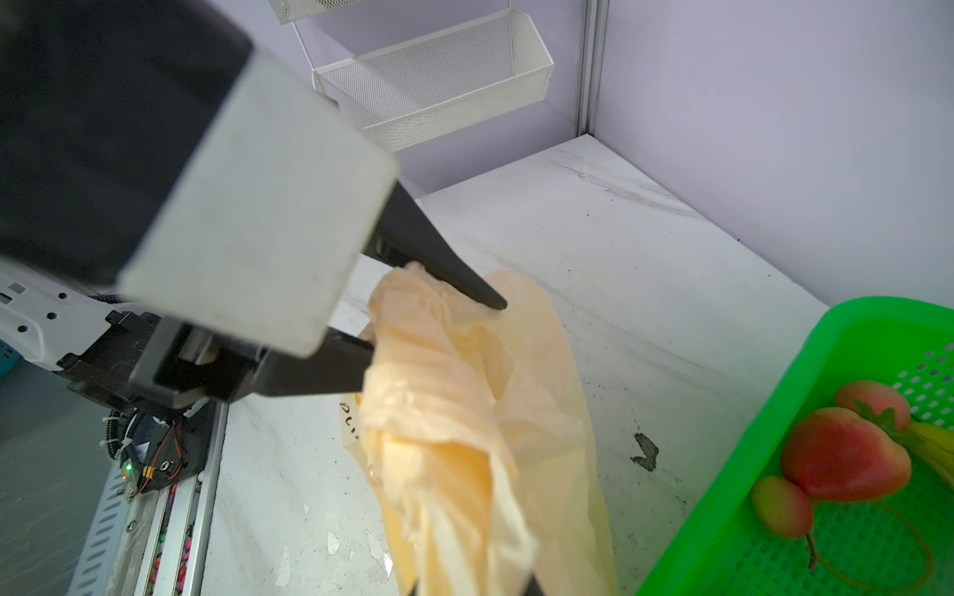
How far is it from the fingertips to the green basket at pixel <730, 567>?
29.9 cm
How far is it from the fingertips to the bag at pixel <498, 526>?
2.7 cm
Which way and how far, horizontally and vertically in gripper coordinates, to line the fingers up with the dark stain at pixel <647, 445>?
right by 17.3 cm, then down by 18.6 cm
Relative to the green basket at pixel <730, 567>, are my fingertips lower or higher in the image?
higher
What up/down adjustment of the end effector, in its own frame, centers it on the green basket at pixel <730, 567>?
down by 20.8 cm
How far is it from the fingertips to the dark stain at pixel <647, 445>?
30.1 cm
